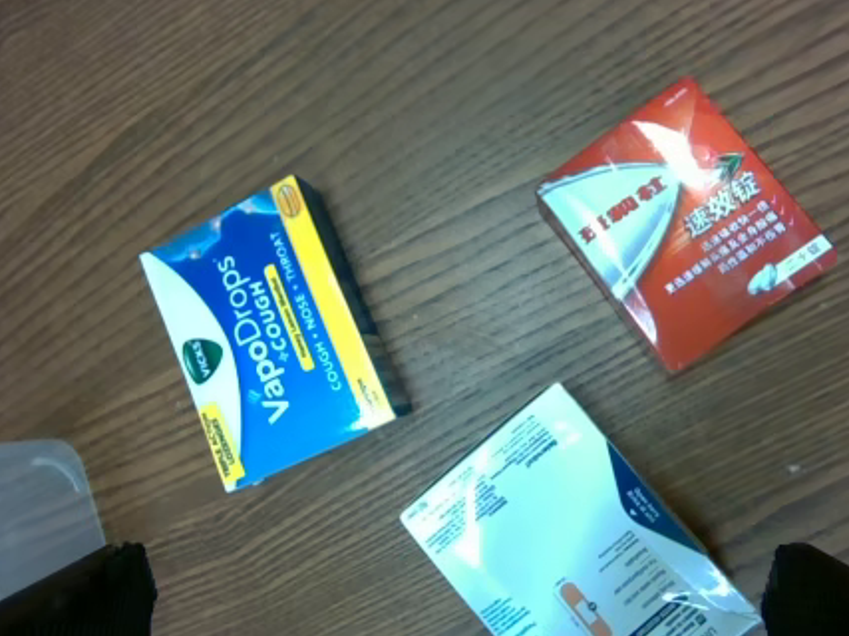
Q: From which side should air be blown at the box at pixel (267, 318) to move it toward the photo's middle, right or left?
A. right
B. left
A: B
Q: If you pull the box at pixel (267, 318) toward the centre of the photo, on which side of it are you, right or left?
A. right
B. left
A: A
